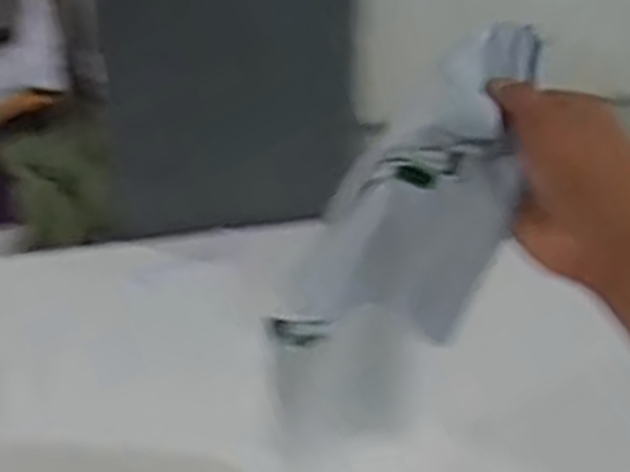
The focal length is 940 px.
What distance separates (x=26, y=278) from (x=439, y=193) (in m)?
0.86

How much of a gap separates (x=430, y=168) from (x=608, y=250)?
0.340 feet

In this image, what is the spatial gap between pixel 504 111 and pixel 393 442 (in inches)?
16.47

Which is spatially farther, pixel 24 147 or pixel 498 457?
pixel 24 147

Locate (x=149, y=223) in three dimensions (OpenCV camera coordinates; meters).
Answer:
(-0.222, -0.017, 1.271)

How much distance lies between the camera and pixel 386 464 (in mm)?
817

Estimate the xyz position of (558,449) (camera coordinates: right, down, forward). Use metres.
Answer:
(0.207, 0.182, 0.798)

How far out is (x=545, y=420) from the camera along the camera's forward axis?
803 millimetres

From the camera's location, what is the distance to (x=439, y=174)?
48.7cm

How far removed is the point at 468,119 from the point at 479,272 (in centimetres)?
8.8

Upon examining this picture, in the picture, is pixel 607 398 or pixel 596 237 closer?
pixel 596 237

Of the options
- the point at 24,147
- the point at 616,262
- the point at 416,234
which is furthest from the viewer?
the point at 24,147

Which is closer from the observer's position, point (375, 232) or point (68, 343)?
point (375, 232)

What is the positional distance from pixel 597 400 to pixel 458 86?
39.1 centimetres

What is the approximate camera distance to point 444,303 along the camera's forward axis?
20.12 inches

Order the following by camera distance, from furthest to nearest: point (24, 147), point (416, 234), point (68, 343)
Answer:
point (24, 147) → point (68, 343) → point (416, 234)

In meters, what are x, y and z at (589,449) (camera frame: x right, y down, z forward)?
(0.231, 0.179, 0.788)

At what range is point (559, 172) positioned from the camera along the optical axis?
0.45m

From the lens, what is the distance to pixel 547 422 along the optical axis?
80.3 centimetres

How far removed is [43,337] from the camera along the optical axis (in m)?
1.15

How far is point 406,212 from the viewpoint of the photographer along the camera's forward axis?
19.64 inches

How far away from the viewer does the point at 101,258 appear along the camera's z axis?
4.130ft

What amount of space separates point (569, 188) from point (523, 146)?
37mm
